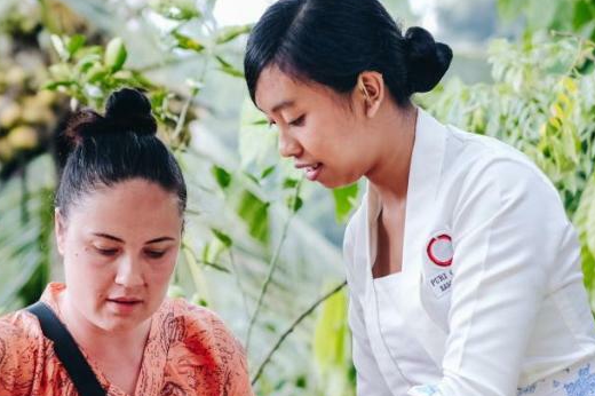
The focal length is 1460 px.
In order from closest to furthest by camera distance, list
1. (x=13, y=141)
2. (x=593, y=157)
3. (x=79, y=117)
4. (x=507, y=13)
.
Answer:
(x=79, y=117) < (x=593, y=157) < (x=507, y=13) < (x=13, y=141)

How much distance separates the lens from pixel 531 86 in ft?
13.1

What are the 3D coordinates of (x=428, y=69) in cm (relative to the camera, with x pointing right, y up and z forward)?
(22, 22, 252)

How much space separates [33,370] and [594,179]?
6.25 feet

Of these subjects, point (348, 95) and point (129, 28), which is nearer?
point (348, 95)

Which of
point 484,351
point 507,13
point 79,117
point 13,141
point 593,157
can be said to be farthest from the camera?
point 13,141

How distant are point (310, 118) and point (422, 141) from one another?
7.5 inches

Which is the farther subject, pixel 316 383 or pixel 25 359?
pixel 316 383

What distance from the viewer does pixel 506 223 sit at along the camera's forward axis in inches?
88.8

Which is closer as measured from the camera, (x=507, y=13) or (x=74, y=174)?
(x=74, y=174)

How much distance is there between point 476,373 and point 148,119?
80 centimetres

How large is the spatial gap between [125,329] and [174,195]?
0.81 feet

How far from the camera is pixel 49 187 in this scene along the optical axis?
678 centimetres

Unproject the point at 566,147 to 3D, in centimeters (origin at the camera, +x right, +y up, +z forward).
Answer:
(69, 13, 383)

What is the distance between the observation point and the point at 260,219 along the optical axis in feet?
19.5

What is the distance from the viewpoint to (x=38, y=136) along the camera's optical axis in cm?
721

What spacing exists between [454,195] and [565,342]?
0.29 meters

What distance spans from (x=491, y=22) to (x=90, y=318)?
16.2 m

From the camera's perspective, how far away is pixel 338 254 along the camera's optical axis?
8.47 meters

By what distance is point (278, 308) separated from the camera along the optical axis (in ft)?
25.4

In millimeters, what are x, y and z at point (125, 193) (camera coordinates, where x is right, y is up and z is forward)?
(-289, 7, 2447)

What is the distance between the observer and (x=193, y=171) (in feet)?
20.2

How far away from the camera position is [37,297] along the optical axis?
713cm
